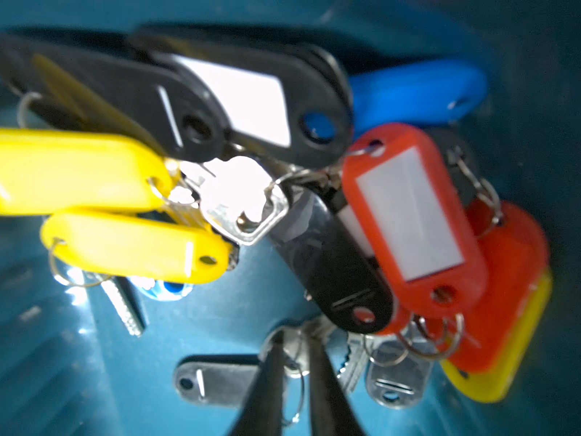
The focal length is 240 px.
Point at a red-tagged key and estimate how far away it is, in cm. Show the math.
Location: (424, 285)
Opposite edges: (373, 129), (453, 314)
Apparent size = √((453 − 373)² + (314 − 129)²) = 202 px
Physical size ≈ 4.7 cm
Depth = focal length × physical size ÷ apparent size = 240 × 4.7 ÷ 202 = 5.6 cm
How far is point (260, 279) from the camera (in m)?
0.09
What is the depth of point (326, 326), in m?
0.09
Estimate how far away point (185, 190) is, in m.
0.07
